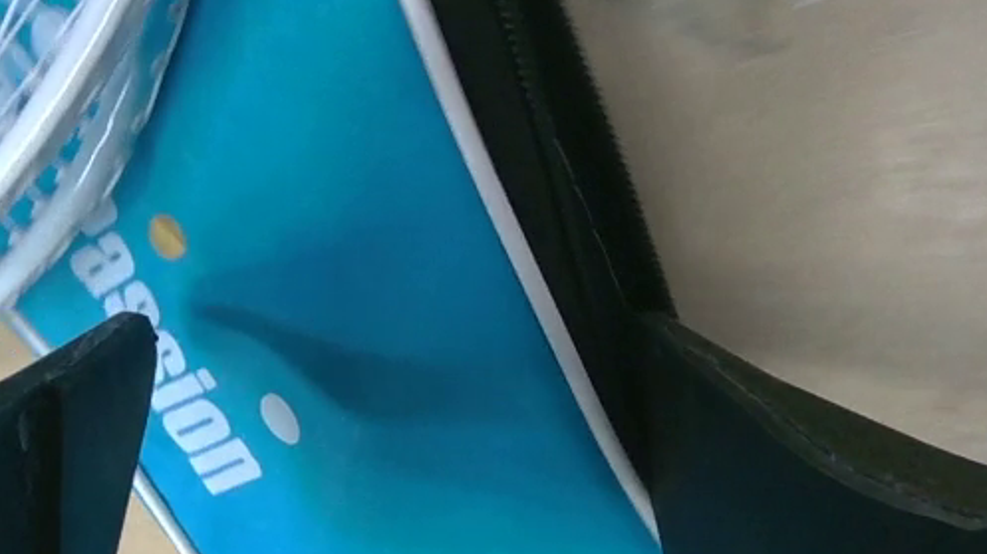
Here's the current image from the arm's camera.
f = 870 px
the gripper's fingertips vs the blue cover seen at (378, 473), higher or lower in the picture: Higher.
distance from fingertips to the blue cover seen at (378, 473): 1.2 inches.
